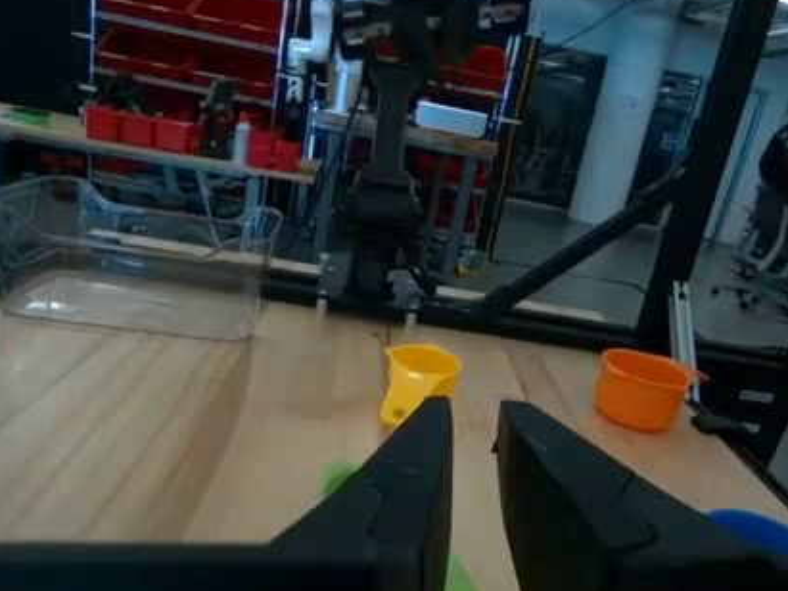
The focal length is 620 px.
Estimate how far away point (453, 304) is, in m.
0.793
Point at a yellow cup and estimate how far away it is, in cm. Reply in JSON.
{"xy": [426, 380], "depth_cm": 53.0}
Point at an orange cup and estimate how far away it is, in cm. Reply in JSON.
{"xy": [664, 375], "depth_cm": 64.5}
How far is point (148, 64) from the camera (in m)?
3.504
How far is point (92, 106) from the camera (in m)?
2.909
